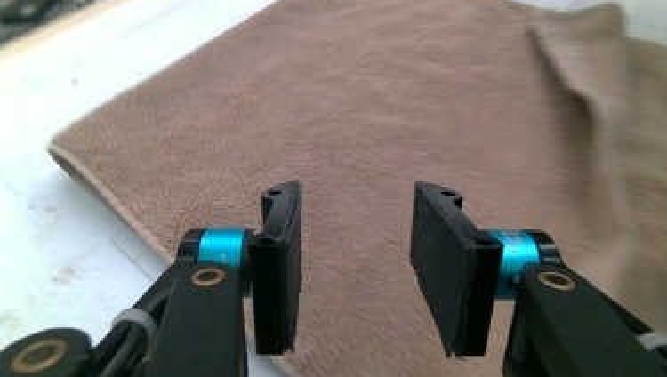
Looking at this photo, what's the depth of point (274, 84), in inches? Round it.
About 12 inches from the camera.

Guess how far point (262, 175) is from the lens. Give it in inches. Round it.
Approximately 9 inches.

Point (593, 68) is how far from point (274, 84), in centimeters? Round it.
24 centimeters or so.

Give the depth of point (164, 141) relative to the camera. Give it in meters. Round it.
Approximately 0.26 meters.

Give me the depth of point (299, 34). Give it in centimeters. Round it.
About 34 centimeters.

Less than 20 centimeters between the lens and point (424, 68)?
no

